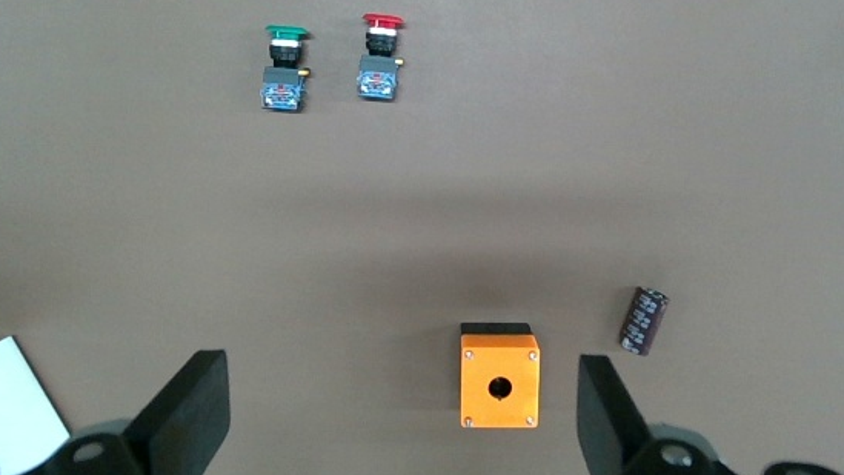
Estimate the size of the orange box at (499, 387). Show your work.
Actual span ≈ 9.6 cm
Edges: (499, 426), (501, 323)
Apparent span = √((501 - 499)² + (426 - 323)²) = 103 px
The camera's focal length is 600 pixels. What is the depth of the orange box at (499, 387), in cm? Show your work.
Depth = focal length · actual span / apparent span = 600 · 9.6 / 103 = 55.9 cm
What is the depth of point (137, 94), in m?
0.583
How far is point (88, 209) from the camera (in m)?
0.594
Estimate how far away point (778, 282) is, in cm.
60.7
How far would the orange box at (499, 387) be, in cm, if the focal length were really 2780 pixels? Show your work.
Depth = focal length · actual span / apparent span = 2780 · 9.6 / 103 = 259.1 cm
